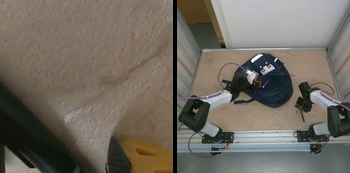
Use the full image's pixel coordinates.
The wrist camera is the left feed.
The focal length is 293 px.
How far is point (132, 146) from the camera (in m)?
0.082
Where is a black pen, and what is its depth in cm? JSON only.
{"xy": [13, 118], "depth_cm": 8.4}
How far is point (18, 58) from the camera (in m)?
0.079
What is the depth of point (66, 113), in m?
0.086
